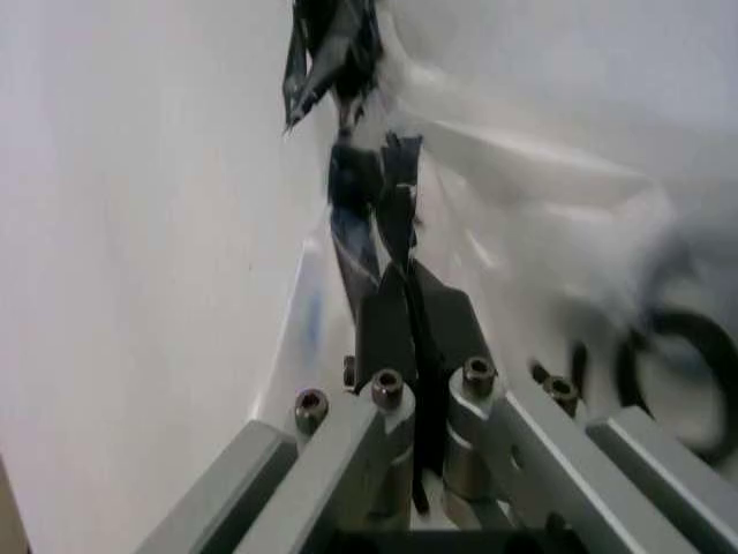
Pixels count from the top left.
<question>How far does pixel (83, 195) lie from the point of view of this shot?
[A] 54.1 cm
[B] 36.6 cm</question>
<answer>B</answer>
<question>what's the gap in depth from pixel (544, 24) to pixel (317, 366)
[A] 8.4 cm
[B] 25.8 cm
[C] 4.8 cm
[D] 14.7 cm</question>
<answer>A</answer>
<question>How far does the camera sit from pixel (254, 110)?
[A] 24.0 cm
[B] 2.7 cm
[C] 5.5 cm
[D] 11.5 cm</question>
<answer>A</answer>
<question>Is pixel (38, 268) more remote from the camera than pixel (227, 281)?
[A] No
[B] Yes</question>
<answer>B</answer>
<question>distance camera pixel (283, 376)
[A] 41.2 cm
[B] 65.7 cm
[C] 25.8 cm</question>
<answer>C</answer>
